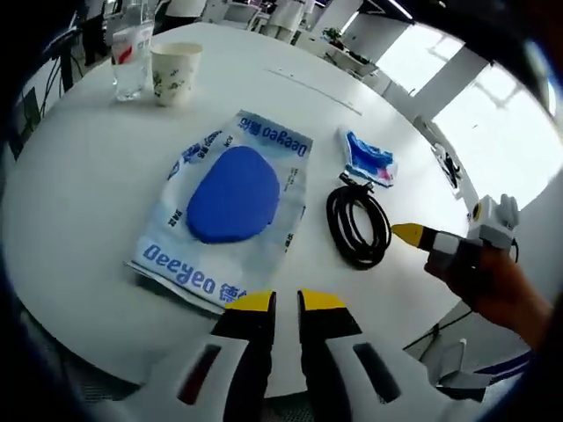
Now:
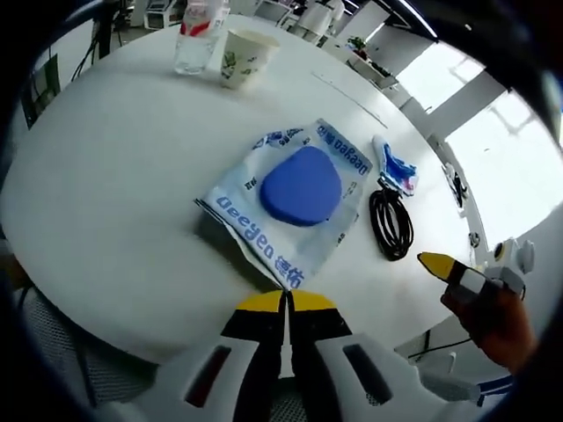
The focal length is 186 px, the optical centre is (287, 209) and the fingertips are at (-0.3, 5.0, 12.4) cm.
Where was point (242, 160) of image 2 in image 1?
[159, 197]
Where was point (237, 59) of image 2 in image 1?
[161, 76]
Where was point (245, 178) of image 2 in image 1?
[167, 216]
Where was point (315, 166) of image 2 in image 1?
[242, 168]
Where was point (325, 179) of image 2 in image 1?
[257, 179]
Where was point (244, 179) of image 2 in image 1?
[167, 217]
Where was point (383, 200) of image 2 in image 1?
[347, 197]
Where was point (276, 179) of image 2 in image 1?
[201, 201]
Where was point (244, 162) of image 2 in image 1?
[162, 198]
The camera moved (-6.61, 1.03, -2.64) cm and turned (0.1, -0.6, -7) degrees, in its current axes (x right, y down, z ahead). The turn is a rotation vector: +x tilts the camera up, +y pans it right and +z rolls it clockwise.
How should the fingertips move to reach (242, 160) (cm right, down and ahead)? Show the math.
In image 1: (159, 197)
Lens distortion: too large to triangulate
Depth by eye: about 16.5 cm
Right of the camera: about -4.2 cm
Down from the camera: about -4.5 cm
Offset = (right, down, depth) - fingertips = (-4.2, -4.5, 16.5) - (-0.3, 5.0, 12.4) = (-3.9, -9.5, 4.1) cm
Would the fingertips close on that exact spot? no
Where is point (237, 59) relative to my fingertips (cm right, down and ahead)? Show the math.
In image 1: (161, 76)
Lens distortion: too large to triangulate
Depth by eye: about 16.6 cm
Right of the camera: about -6.1 cm
Down from the camera: about -18.4 cm
Offset = (right, down, depth) - fingertips = (-6.1, -18.4, 16.6) - (-0.3, 5.0, 12.4) = (-5.8, -23.4, 4.2) cm
Would the fingertips close on that exact spot? no
